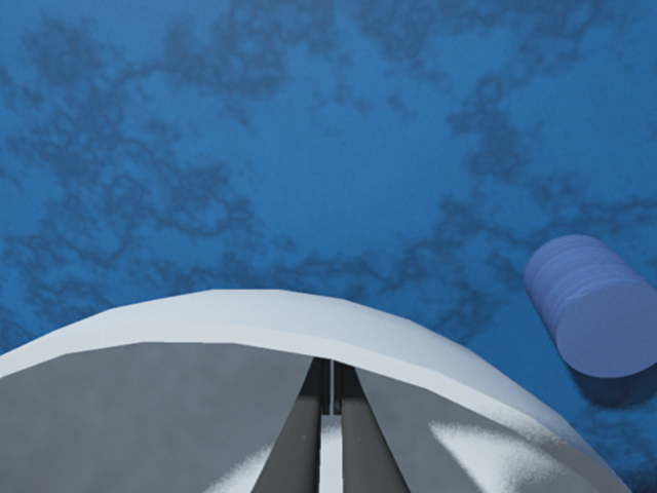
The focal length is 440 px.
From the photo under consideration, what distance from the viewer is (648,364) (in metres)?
0.087

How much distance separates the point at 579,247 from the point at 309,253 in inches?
2.46

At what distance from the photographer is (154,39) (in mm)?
99

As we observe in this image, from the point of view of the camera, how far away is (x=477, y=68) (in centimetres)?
9.3

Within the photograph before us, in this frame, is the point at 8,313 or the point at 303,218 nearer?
the point at 303,218

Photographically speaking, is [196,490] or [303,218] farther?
[196,490]

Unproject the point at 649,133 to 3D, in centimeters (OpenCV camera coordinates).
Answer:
(6.7, -2.4, 9.3)

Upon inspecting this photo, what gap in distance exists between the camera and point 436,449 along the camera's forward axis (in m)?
0.128

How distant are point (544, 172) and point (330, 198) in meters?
0.049

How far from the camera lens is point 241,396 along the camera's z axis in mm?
132

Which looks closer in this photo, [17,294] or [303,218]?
[303,218]

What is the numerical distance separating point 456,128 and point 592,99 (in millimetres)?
28

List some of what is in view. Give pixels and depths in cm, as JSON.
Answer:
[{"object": "cylinder", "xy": [593, 306], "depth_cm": 8.4}]

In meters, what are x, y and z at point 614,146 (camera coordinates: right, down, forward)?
(0.061, -0.021, 0.095)

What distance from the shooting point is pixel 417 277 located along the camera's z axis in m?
0.113

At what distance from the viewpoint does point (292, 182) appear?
108 mm

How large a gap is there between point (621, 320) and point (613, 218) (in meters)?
0.028

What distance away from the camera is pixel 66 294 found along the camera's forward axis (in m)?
0.131
